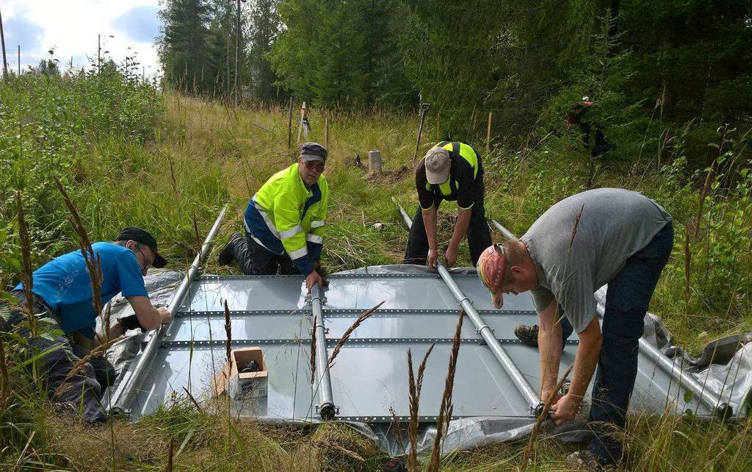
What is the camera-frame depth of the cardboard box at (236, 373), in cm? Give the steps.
Opposite edges: (212, 377), (267, 376)
Physical size across the view: about 29.2 cm
Size in the image = sqrt((267 - 212)^2 + (377 - 376)^2) = 55 px
Focal length: about 540 px
Depth = focal length * physical size / size in the image = 540 * 29.2 / 55 = 286.7 cm
